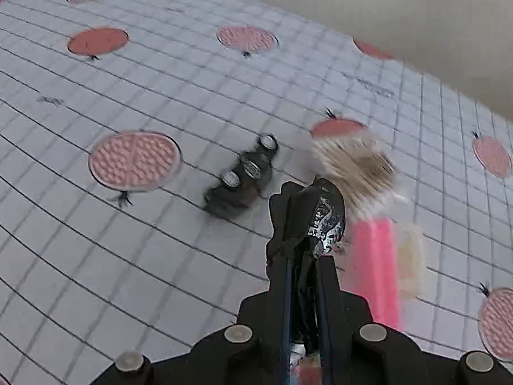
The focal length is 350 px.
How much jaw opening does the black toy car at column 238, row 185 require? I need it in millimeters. Approximately 25 millimeters.
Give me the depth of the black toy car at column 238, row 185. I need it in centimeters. Maybe 21.4 centimeters.
